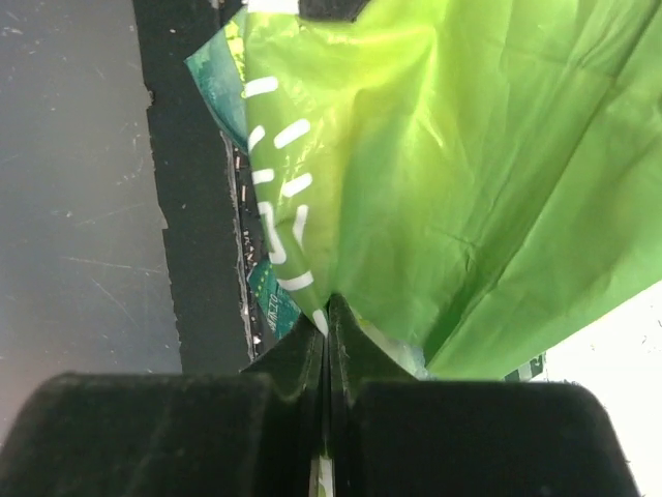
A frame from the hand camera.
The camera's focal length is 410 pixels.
Report the depth value at the point at x=6, y=381.
a) 12.8 in b) 47.0 in c) 6.7 in d) 24.6 in
a
Depth check: is the point at x=290, y=351 in front of the point at x=200, y=266 from the camera's point of view?
a) No b) Yes
b
What depth does the camera see the point at x=174, y=368 at?
a) 5.9 in b) 11.7 in
b
What depth does the camera see the point at x=8, y=129 at?
a) 26.0 in b) 17.1 in c) 11.2 in
c
